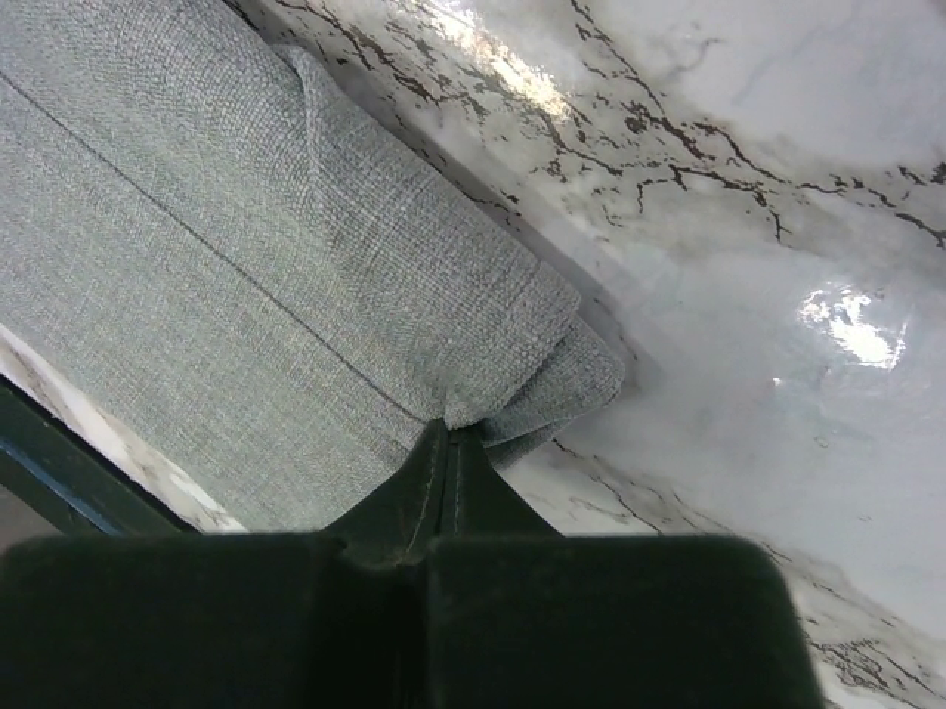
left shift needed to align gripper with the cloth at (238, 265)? yes
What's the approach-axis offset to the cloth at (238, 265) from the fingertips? 3.4 centimeters
